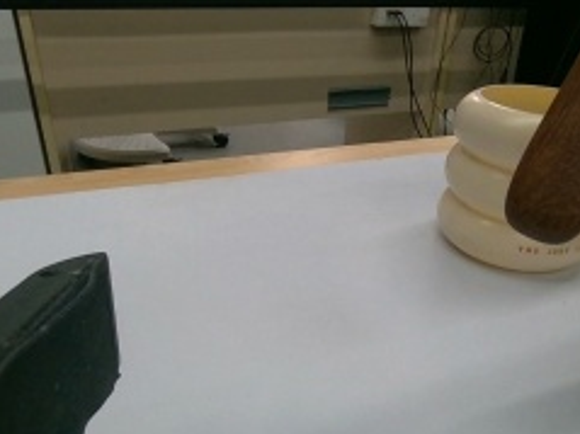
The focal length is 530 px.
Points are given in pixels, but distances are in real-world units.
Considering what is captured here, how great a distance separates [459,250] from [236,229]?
154mm

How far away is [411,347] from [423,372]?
1.7 cm

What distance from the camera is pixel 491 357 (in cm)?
25.9

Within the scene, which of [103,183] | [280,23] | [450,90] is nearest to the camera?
[103,183]

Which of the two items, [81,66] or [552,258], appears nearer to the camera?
[552,258]

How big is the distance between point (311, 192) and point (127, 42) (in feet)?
3.550

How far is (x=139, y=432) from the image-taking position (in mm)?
213

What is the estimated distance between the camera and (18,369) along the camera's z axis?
65 mm

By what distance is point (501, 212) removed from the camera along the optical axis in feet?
1.034

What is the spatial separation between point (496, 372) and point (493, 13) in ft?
5.289

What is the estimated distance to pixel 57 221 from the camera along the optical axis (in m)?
0.373

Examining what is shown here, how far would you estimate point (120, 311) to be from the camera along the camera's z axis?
285 mm

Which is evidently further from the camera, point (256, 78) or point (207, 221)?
point (256, 78)

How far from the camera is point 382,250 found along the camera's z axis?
35.1 cm

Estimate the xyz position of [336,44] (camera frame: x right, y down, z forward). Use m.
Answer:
(0.133, -0.491, 1.529)

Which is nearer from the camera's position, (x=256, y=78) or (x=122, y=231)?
(x=122, y=231)

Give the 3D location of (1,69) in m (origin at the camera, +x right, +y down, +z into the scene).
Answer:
(-0.666, -0.341, 1.240)

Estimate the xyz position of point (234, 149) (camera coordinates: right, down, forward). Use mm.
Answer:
(-224, -272, 2152)

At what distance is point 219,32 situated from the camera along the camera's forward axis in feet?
4.613

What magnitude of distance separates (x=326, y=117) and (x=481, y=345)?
1420 mm

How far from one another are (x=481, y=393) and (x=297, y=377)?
0.085m

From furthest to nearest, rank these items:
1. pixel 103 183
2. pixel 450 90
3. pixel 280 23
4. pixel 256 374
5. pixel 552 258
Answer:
1. pixel 450 90
2. pixel 280 23
3. pixel 103 183
4. pixel 552 258
5. pixel 256 374

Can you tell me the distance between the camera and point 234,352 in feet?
0.848
